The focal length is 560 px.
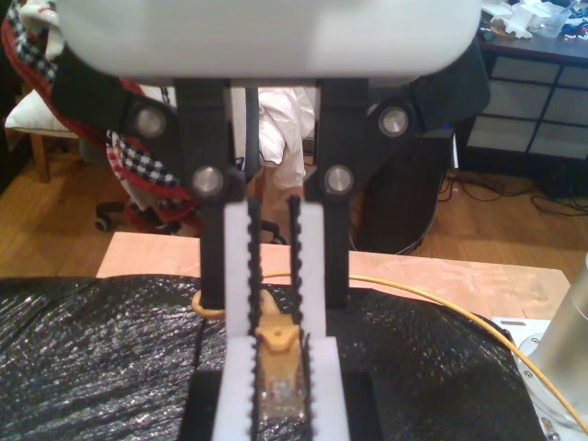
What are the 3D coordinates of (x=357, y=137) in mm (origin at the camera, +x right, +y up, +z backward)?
(14, 20, -127)

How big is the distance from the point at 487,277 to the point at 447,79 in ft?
2.196

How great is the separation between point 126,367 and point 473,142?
2.303 m

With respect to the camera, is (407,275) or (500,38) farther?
(500,38)

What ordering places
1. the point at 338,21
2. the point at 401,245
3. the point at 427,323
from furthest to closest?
the point at 401,245 → the point at 427,323 → the point at 338,21

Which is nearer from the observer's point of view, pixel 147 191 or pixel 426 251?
pixel 147 191

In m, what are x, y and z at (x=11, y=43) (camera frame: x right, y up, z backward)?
(-0.551, 0.352, -1.098)

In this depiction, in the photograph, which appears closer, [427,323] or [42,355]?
[42,355]

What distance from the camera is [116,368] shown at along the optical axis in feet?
1.524

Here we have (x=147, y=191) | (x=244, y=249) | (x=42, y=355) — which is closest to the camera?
(x=244, y=249)

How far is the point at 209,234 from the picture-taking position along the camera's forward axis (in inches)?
5.23

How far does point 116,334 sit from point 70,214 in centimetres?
169.8

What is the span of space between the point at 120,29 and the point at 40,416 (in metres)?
0.404

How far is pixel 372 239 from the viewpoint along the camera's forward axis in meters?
1.935

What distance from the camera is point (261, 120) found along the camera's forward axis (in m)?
1.388

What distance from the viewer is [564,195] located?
256.3cm

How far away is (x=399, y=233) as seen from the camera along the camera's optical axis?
1.957m

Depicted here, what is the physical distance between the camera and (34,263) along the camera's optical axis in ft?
6.016

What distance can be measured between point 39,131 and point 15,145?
2.640ft

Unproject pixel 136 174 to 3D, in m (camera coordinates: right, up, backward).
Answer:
(-0.317, 0.101, -1.122)

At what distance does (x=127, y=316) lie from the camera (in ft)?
1.673

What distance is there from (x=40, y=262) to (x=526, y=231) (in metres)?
1.833

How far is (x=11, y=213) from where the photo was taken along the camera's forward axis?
79.42 inches
